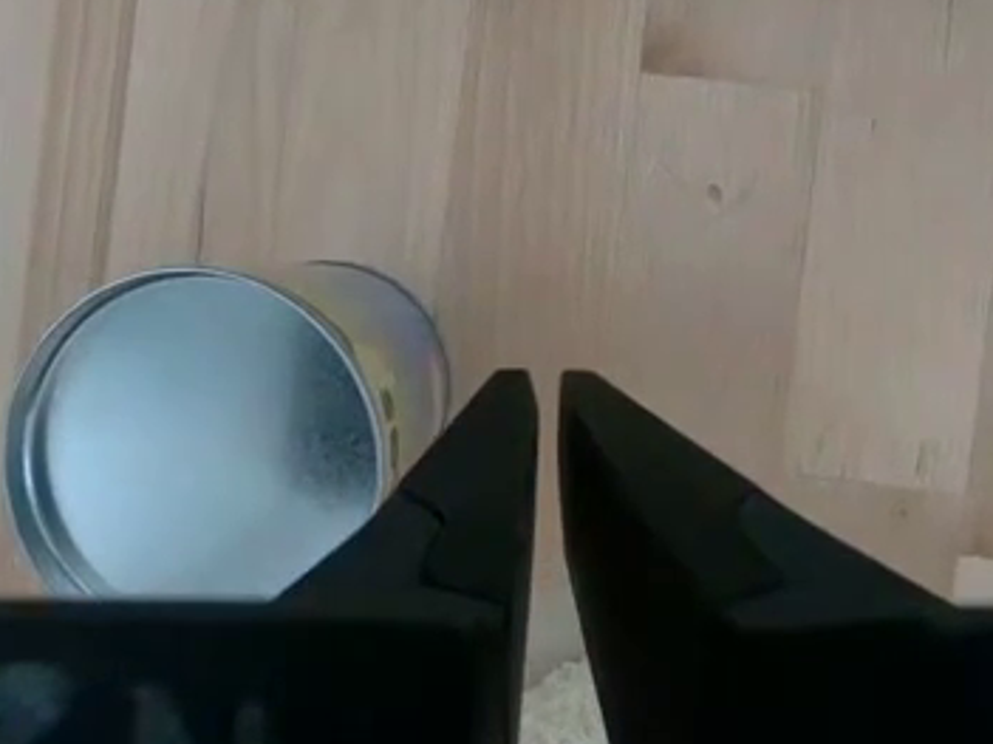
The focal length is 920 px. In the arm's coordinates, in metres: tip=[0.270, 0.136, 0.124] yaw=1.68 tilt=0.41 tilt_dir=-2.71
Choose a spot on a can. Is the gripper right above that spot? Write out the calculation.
Can: pixel (230, 408)
Spot straight below the gripper: (578, 350)
Error right in the image ≈ -0.057 m
Error up in the image ≈ -0.005 m
Image right, in the arm's axes = (cos(yaw), sin(yaw)) = (cos(1.68), sin(1.68)) = (-0.109, 0.994)
Image up, in the arm's axes = (-sin(yaw), cos(yaw)) = (-0.994, -0.109)
Move = error right × image right + error up × image up = -0.057 × (-0.109, 0.994) + (-0.005) × (-0.994, -0.109) = (0.011, -0.056) m
Target = tip + move = (0.270, 0.136) + (0.011, -0.056) = (0.281, 0.080) m
Length of the move = √(0.011² + (-0.056)²) = 0.057 m
Lined up (within 0.02 m)? 0.057 ≥ 0.02, so no
